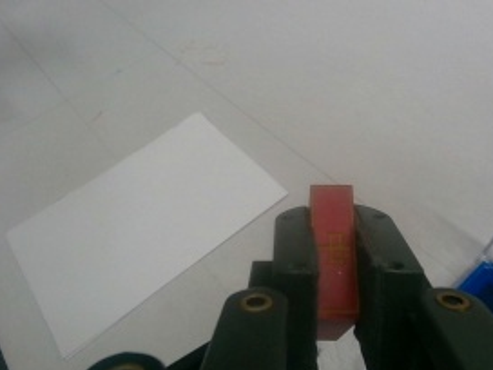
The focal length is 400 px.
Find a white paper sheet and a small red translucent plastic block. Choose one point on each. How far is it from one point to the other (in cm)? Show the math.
White paper sheet: pixel (131, 229), depth ≈ 23.9 cm
Small red translucent plastic block: pixel (330, 205), depth ≈ 10.4 cm
Difference across the image ≈ 10.9 cm
Depth difference = 23.9 - 10.4 = 13.5 cm
Total distance = √(difference across the image² + depth difference²) = √(10.9² + 13.5²) = 17.4 cm
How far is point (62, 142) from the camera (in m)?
0.29
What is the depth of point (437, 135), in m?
0.25
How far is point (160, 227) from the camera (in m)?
0.24
